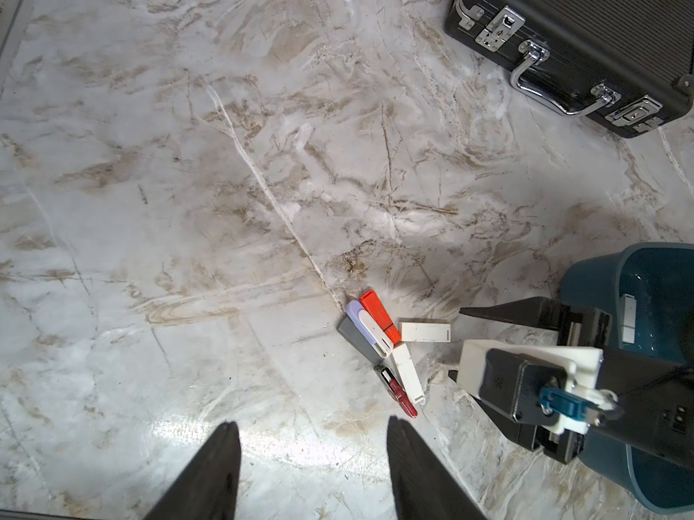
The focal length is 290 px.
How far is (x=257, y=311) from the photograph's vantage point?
0.262 m

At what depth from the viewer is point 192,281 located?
24.6cm

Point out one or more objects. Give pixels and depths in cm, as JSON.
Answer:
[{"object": "box", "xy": [594, 278], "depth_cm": 33.2}, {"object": "black briefcase", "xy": [579, 59], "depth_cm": 34.7}]

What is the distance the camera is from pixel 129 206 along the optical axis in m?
0.237

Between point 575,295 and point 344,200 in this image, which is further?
point 575,295

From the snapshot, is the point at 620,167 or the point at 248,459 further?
the point at 620,167

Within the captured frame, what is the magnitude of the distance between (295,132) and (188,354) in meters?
0.221

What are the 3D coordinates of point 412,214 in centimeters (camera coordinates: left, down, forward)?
(-6.8, -4.5, 32.4)

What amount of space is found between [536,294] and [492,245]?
77 millimetres

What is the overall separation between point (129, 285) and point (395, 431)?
0.247 metres

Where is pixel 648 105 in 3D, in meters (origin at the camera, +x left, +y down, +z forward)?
(-0.335, -0.162, 0.373)

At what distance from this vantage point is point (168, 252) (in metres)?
0.242

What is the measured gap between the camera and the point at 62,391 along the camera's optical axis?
20.7 centimetres

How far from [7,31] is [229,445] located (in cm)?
37.3

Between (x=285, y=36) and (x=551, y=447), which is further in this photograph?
(x=285, y=36)

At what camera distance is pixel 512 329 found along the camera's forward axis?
0.350 m

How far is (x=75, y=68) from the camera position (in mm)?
234

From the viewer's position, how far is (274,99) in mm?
288
